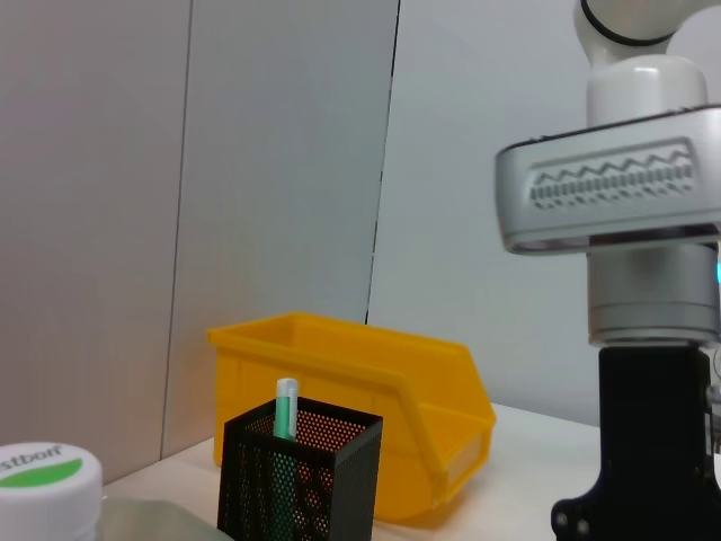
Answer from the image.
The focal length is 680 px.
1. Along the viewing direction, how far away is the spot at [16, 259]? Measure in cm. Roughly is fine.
Maybe 44 cm.
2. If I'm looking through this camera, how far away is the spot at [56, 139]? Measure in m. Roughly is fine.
Estimated at 0.46 m.
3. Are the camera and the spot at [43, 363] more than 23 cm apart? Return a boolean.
True
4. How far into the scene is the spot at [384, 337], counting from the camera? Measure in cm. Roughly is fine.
It's 65 cm away.
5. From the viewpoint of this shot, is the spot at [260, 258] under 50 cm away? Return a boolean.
False
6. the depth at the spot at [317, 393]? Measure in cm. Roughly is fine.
54 cm or so.
